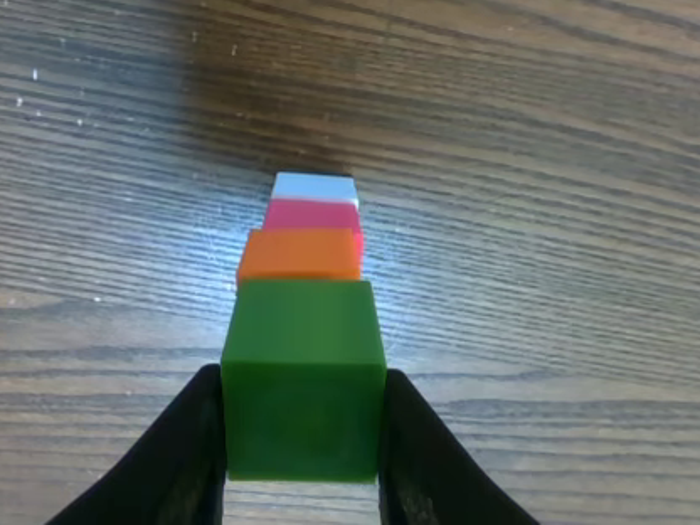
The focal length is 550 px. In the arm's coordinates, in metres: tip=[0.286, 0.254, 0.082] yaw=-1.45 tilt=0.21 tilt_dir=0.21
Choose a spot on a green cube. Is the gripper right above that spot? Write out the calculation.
Green cube: pixel (303, 391)
Spot straight below the gripper: (302, 397)
Offset right in the image: about 0.001 m
Offset up in the image: about 0.009 m
Image right, in the arm's axes = (cos(yaw), sin(yaw)) = (cos(-1.45), sin(-1.45)) = (0.121, -0.993)
Image up, in the arm's axes = (-sin(yaw), cos(yaw)) = (0.993, 0.121)
Move = offset right * image right + offset up * image up = 0.001 * (0.121, -0.993) + 0.009 * (0.993, 0.121) = (0.009, 0.000) m
Target = tip + move = (0.286, 0.254) + (0.009, 0.000) = (0.295, 0.254) m
Length of the move = sqrt(0.009^2 + 0.000^2) = 0.009 m
Lined up (within 0.02 m)? 0.009 < 0.02, so yes
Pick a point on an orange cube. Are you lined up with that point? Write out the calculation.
Orange cube: pixel (302, 256)
Spot straight below the gripper: (302, 397)
Offset right in the image: about -0.001 m
Offset up in the image: about 0.019 m
Image right, in the arm's axes = (cos(yaw), sin(yaw)) = (cos(-1.45), sin(-1.45)) = (0.121, -0.993)
Image up, in the arm's axes = (-sin(yaw), cos(yaw)) = (0.993, 0.121)
Move = offset right * image right + offset up * image up = -0.001 * (0.121, -0.993) + 0.019 * (0.993, 0.121) = (0.019, 0.003) m
Target = tip + move = (0.286, 0.254) + (0.019, 0.003) = (0.305, 0.257) m
Length of the move = sqrt(0.019^2 + 0.003^2) = 0.019 m
Lined up (within 0.02 m)? 0.019 < 0.02, so yes
